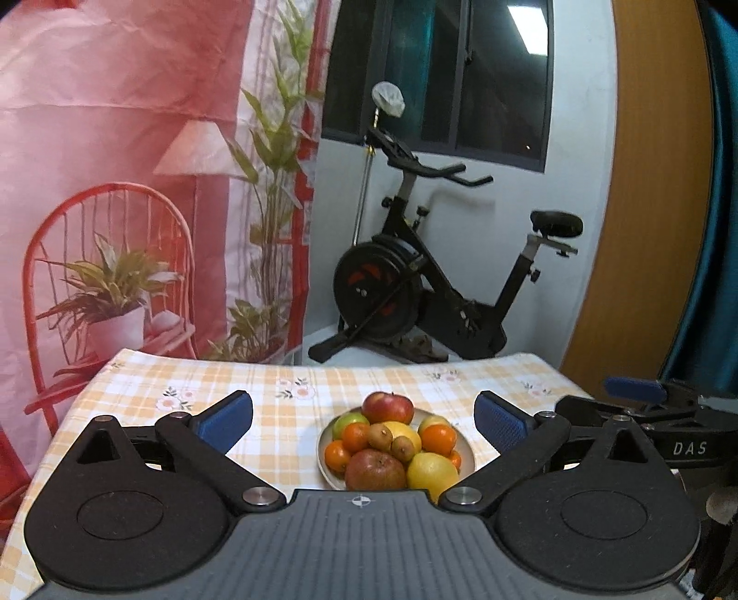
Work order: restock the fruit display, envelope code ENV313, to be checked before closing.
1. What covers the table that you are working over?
The table is covered by a checked tablecloth with a floral pattern.
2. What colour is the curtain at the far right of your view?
Dark teal
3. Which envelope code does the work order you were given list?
The work order lists envelope code ENV313.
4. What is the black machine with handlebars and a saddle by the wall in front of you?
It is an exercise bike.
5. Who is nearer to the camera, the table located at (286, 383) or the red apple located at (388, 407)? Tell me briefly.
The red apple.
